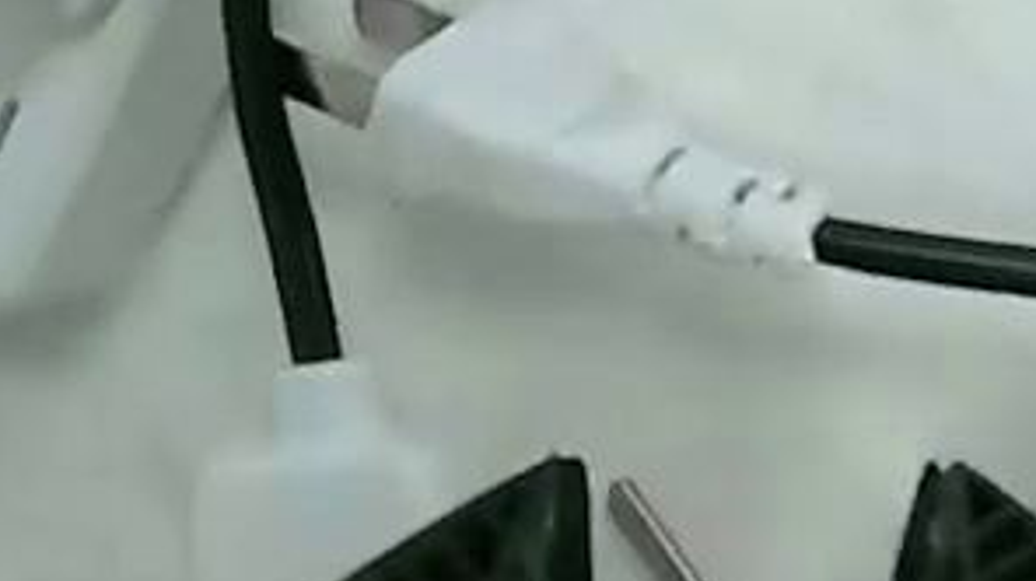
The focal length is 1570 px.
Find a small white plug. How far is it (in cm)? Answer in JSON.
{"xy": [320, 502], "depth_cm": 14.5}
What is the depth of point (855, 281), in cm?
14.8
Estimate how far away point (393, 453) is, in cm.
14.7
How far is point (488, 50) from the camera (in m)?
0.148
